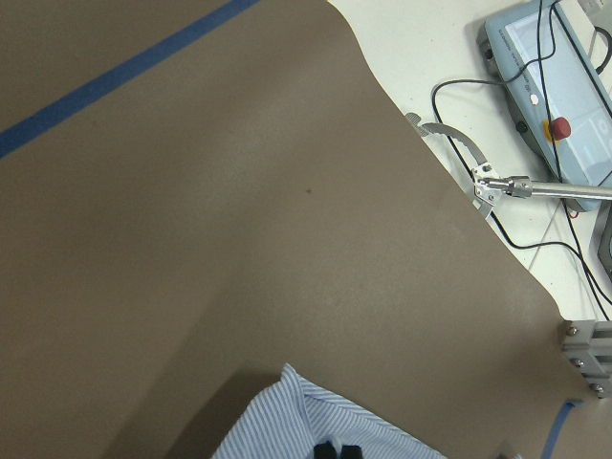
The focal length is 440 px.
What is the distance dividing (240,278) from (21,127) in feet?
0.434

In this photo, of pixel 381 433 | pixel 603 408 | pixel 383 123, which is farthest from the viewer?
pixel 603 408

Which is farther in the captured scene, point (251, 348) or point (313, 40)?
point (313, 40)

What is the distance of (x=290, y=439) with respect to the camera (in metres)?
0.222

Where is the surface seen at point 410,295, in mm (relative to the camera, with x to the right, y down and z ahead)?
(73, 45, 313)

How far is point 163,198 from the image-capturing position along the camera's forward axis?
0.241 meters

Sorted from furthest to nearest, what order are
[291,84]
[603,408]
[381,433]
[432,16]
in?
[432,16] > [603,408] > [291,84] > [381,433]

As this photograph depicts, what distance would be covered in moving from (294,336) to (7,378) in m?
0.141

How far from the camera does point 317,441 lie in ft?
0.785

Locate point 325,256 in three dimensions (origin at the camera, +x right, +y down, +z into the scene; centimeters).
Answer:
(1.2, 1.6, 28.5)

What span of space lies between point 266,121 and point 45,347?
176mm

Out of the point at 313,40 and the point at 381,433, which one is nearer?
the point at 381,433

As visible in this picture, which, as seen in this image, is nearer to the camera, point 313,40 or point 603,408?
point 313,40

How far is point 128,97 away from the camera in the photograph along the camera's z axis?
9.63 inches

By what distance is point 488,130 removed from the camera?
1.932 feet

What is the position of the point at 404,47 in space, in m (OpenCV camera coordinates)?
(0.120, -0.226, 0.544)

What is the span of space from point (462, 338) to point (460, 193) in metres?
0.116

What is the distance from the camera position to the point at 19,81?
0.219 metres

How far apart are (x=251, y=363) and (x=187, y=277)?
5.9cm

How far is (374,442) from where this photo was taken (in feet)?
0.877

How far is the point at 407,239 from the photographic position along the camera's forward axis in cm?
32.5

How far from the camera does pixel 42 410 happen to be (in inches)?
7.58

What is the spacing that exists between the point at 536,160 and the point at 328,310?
1.618ft
